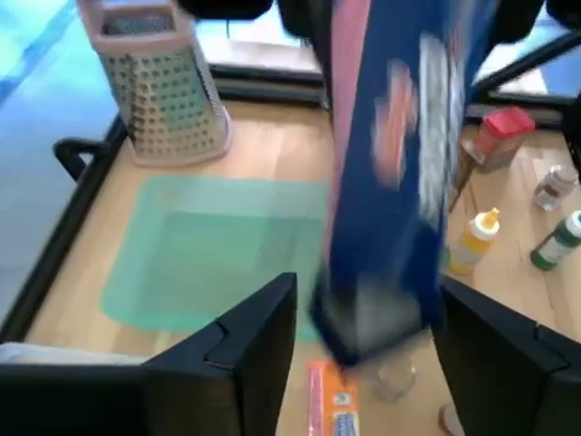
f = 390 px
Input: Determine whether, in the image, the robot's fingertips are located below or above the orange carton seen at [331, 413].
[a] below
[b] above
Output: [b]
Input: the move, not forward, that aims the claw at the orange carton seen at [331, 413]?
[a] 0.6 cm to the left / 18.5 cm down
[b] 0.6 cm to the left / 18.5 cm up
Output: [a]
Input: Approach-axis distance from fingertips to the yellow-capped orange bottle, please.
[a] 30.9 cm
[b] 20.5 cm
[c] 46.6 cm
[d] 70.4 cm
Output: [a]
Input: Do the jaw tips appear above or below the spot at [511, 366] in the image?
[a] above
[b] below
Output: [a]
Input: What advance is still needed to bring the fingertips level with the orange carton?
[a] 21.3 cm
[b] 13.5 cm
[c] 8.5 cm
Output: [b]
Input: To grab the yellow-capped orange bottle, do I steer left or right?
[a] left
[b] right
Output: [b]
